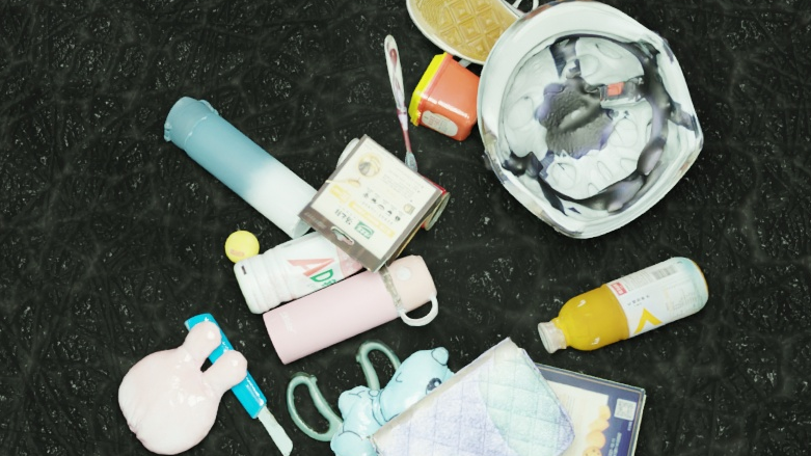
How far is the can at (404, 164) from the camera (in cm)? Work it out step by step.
Opposite edges: (349, 141), (444, 210)
Real span across the view ≈ 14.1 cm
Span in pixels = √((444 − 349)² + (210 − 141)²) = 117 px
Focal length ≈ 950 px
Distance from the camera = focal length × real span / span in pixels = 950 × 14.1 / 117 = 114.5 cm
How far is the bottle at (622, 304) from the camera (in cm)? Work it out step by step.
Opposite edges: (541, 339), (704, 277)
Real span across the view ≈ 20.1 cm
Span in pixels = √((704 − 541)² + (339 − 277)²) = 174 px
Distance from the camera = focal length × real span / span in pixels = 950 × 20.1 / 174 = 109.7 cm
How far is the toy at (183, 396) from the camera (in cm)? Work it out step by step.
Opposite edges: (138, 440), (240, 352)
Real span across the view ≈ 15.8 cm
Span in pixels = √((240 − 138)² + (440 − 352)²) = 135 px
Distance from the camera = focal length × real span / span in pixels = 950 × 15.8 / 135 = 111.2 cm
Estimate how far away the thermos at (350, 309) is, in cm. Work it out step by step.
Opposite edges: (272, 344), (434, 282)
Real span across the view ≈ 20.3 cm
Span in pixels = √((434 − 272)² + (344 − 282)²) = 173 px
Distance from the camera = focal length × real span / span in pixels = 950 × 20.3 / 173 = 111.5 cm
